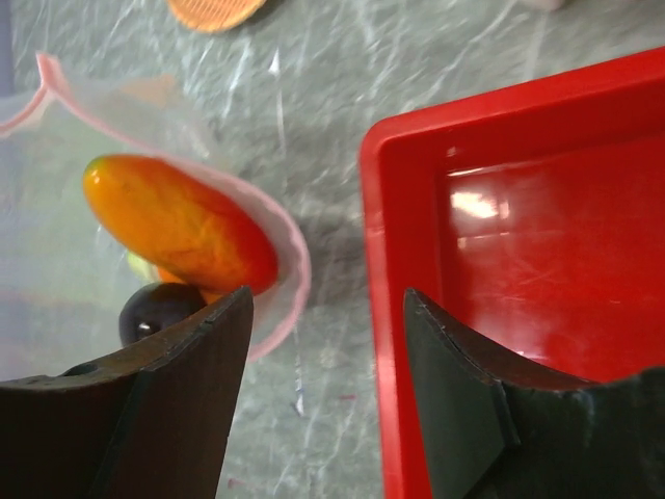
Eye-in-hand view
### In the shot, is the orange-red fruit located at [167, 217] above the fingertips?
yes

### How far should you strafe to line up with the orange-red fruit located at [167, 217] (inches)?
left by 2.8 inches

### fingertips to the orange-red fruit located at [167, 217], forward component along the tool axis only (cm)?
4.4 centimeters

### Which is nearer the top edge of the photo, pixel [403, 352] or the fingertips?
the fingertips

